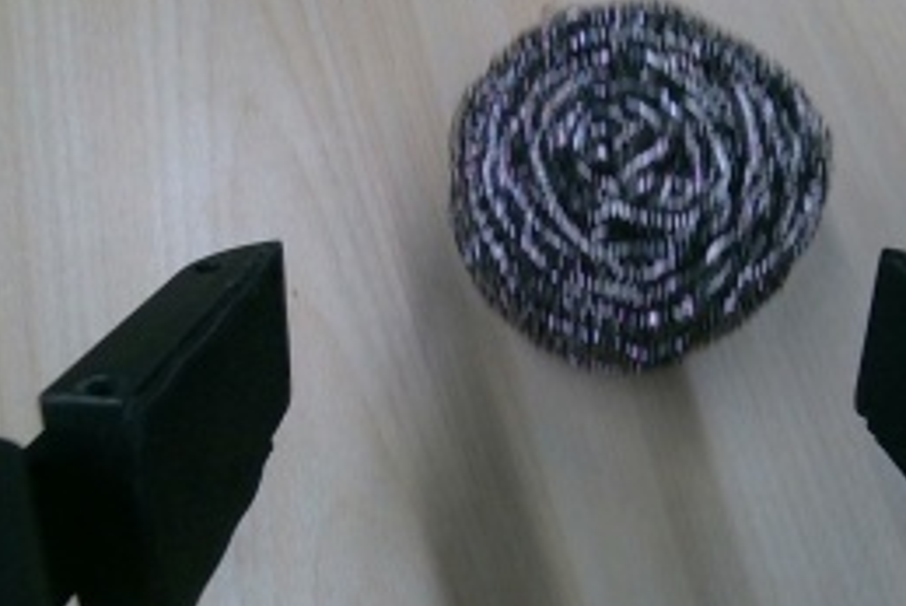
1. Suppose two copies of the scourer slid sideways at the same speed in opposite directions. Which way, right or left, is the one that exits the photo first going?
right
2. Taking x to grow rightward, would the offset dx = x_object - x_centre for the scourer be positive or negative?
positive
